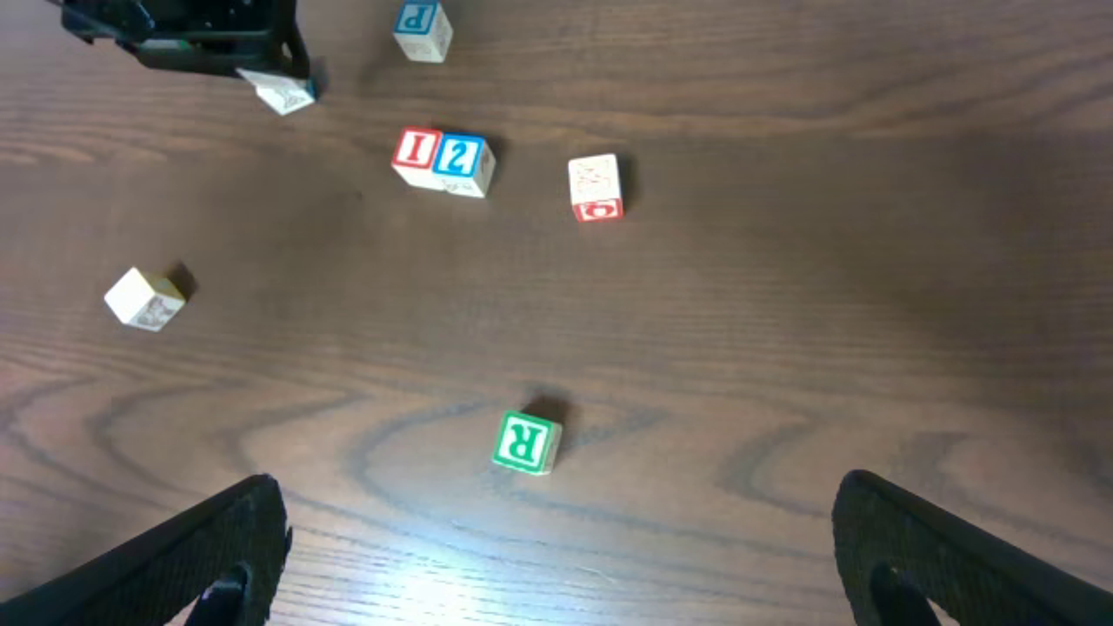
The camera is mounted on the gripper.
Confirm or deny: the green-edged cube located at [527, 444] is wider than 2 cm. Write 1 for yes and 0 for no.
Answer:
1
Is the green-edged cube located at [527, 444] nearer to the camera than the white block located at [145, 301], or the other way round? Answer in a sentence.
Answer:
Of the white block located at [145, 301] and the green-edged cube located at [527, 444], the shallower in depth is the green-edged cube.
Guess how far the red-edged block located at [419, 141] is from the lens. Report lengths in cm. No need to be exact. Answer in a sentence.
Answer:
The red-edged block located at [419, 141] appears at a camera distance of 38 cm.
